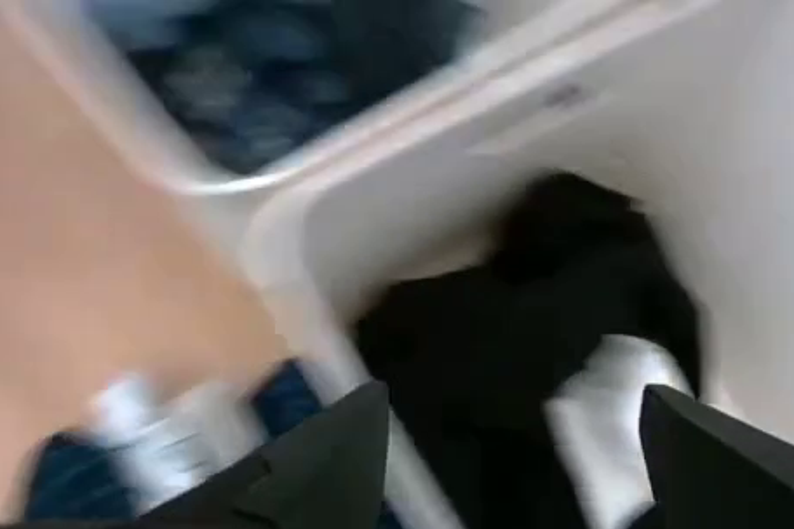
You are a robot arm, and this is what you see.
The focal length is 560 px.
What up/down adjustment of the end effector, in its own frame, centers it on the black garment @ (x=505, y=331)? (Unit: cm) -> down: 6.3 centimeters
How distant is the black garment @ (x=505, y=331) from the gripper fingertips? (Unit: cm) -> ~20.5 centimeters
